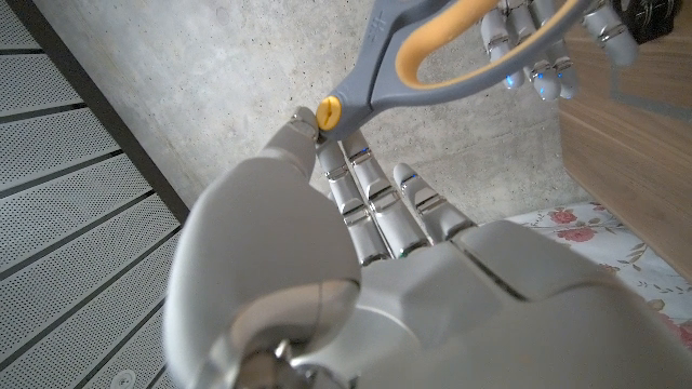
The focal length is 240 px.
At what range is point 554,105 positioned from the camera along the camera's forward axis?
0.667m

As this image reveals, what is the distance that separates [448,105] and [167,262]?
1309 millimetres

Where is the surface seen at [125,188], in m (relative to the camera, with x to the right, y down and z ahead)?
(-0.943, -0.047, 1.060)

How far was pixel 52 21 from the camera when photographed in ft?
3.127

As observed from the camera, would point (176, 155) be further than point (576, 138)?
Yes

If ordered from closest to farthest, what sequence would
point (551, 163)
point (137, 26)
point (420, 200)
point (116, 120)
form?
point (420, 200)
point (551, 163)
point (137, 26)
point (116, 120)

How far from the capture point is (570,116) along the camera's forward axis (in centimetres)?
61.0

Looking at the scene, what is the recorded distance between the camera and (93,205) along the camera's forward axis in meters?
0.958

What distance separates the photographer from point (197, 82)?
0.911m

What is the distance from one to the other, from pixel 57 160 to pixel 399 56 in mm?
1355

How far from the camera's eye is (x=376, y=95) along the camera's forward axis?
103 millimetres

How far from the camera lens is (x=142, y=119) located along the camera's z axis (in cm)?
106.3

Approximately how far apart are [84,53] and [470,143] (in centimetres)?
151.6

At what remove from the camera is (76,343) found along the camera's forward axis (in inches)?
32.72

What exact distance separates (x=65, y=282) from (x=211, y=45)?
0.915 meters

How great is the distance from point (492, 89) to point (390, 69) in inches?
29.74

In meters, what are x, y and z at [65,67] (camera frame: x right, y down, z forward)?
(-1.106, -0.490, 0.971)

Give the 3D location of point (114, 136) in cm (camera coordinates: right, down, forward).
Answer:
(-99.6, -25.6, 106.1)

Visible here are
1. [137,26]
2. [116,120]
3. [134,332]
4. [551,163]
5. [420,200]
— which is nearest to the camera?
[420,200]

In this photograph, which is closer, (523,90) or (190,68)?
(523,90)

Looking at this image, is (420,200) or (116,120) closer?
(420,200)

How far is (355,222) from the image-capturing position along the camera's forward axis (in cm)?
12.3

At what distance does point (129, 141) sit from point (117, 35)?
397 mm
